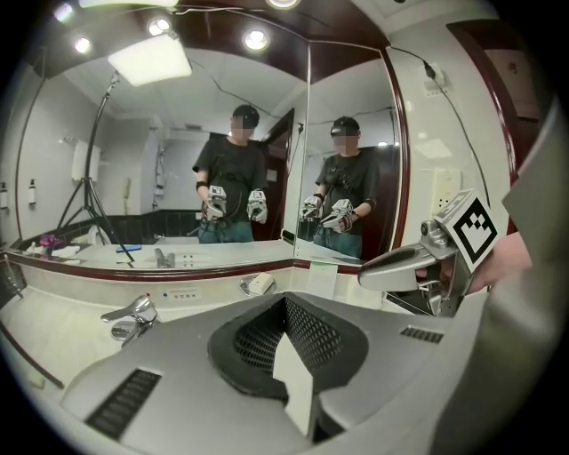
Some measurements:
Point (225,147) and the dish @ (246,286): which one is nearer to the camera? dish @ (246,286)
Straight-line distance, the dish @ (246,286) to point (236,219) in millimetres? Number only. 665
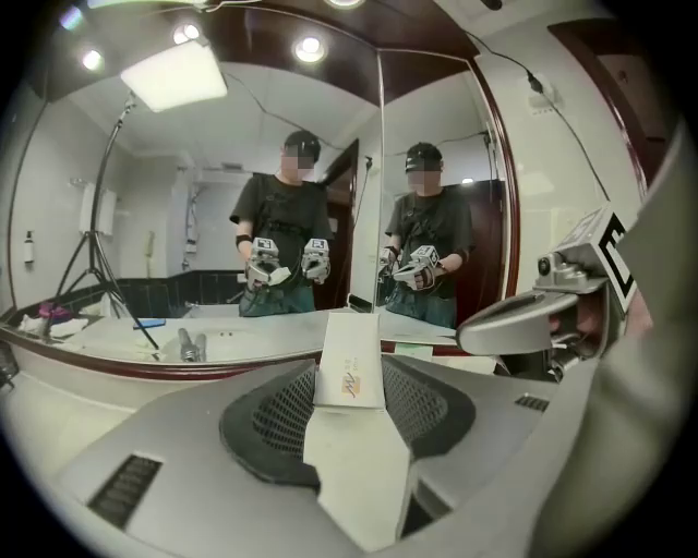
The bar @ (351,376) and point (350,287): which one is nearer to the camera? bar @ (351,376)
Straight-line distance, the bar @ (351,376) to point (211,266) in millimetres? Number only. 2470
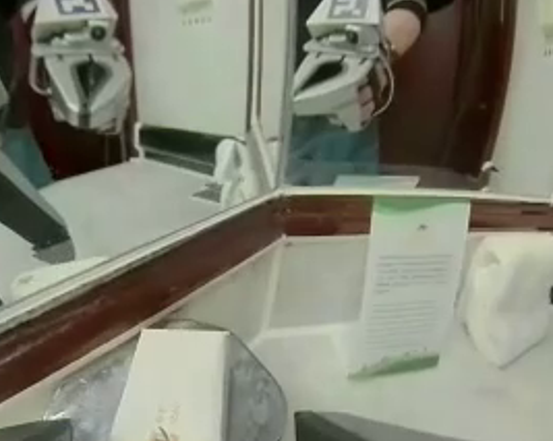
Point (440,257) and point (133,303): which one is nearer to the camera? point (133,303)
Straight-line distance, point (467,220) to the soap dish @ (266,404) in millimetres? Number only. 214
